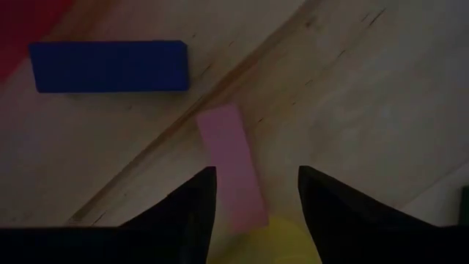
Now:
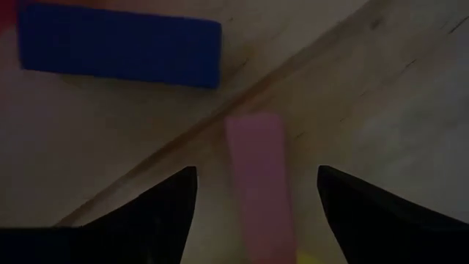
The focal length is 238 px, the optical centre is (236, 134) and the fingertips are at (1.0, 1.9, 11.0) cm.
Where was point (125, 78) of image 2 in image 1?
[117, 91]
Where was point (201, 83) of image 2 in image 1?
[175, 88]
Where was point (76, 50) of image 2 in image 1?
[78, 75]
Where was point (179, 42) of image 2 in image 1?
[154, 60]
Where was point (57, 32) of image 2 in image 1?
[62, 63]
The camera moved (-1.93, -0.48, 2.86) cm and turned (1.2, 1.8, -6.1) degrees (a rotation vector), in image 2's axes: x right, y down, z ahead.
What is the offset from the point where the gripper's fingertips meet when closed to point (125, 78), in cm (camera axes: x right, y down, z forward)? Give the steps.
In image 1: (117, 91)
Lens distortion: small
Corrected for the turn = (117, 91) rotated by (-1.2, -1.8, 6.1) degrees = (113, 83)
Parallax in x = 113 − 125 = -12 px
Pixels from centre = 113 − 236 = -123 px
Depth = (focal length × move right − pixels from centre × move ahead) / parallax = (238 × (-1.93) − (-123) × 2.86) / (-12) = (-459.34 − (-351.78)) / (-12) = -107.56 / (-12) = 9.0 cm
Right of the camera = (x − centre x) × depth / focal length = (125 − 236) × 9.0 / 238 = -4.2 cm
Down from the camera = (y − centre y) × depth / focal length = (78 − 134) × 9.0 / 238 = -2.1 cm
Offset = (right, down, depth) − fingertips = (-4.2, -2.1, 9.0) − (1.0, 1.9, 11.0) = (-5.2, -4.0, -2.0) cm
If I closed now, would that point be between the fingertips? no
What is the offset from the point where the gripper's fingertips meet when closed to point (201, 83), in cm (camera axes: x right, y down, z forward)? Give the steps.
In image 1: (175, 88)
Lens distortion: small
Corrected for the turn = (175, 88) rotated by (-1.2, -1.8, 6.1) degrees = (172, 86)
Parallax in x = 172 − 201 = -29 px
Pixels from centre = 172 − 236 = -64 px
Depth = (focal length × move right − pixels from centre × move ahead) / parallax = (238 × (-1.93) − (-64) × 2.86) / (-29) = (-459.34 − (-183.04)) / (-29) = -276.3 / (-29) = 9.5 cm
Right of the camera = (x − centre x) × depth / focal length = (201 − 236) × 9.5 / 238 = -1.4 cm
Down from the camera = (y − centre y) × depth / focal length = (83 − 134) × 9.5 / 238 = -2.0 cm
Offset = (right, down, depth) − fingertips = (-1.4, -2.0, 9.5) − (1.0, 1.9, 11.0) = (-2.4, -3.9, -1.5) cm
If I closed now, would that point be between the fingertips? no
